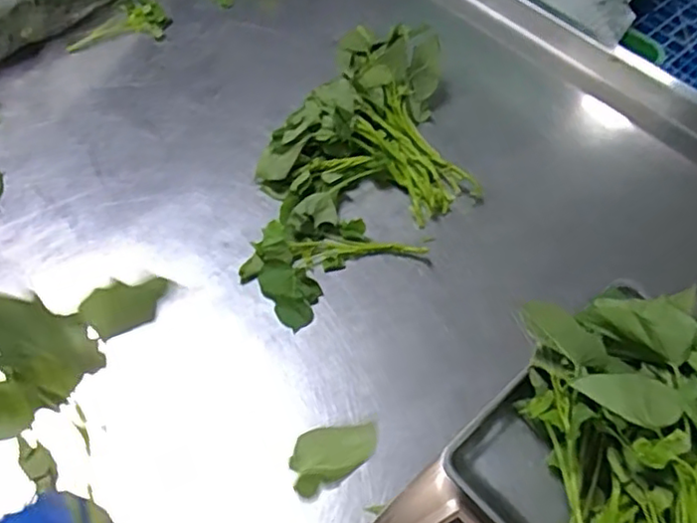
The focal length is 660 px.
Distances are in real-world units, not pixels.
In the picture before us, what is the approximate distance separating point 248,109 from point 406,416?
16.74 inches

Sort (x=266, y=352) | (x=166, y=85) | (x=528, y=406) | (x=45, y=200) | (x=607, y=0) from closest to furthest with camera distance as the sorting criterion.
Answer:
(x=528, y=406)
(x=266, y=352)
(x=45, y=200)
(x=166, y=85)
(x=607, y=0)

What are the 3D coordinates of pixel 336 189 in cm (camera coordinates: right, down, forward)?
(-1.3, -8.2, 74.7)

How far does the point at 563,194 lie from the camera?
0.762m

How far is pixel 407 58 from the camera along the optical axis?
768 mm

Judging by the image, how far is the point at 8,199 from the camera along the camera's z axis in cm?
73.8

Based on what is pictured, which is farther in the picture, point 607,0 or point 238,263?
point 607,0

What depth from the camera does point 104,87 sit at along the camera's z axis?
845mm

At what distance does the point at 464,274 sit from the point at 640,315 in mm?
261

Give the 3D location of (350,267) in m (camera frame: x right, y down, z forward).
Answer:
(0.002, 0.007, 0.717)

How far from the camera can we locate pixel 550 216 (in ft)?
2.427

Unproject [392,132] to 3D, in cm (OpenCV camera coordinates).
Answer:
(5.1, -15.1, 77.1)

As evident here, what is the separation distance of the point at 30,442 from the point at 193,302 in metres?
0.198

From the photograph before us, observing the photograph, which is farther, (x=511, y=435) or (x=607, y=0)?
(x=607, y=0)

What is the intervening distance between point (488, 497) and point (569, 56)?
0.652 metres

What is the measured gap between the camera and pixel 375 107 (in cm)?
76.8

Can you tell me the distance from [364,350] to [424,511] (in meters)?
0.190

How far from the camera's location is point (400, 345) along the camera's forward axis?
2.199 ft

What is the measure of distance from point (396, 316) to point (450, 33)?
0.439m

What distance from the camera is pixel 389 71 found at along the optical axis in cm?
76.2

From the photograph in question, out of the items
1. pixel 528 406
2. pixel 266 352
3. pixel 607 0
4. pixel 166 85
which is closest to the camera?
pixel 528 406

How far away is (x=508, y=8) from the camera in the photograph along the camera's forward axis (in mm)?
900

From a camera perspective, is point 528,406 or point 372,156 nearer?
point 528,406
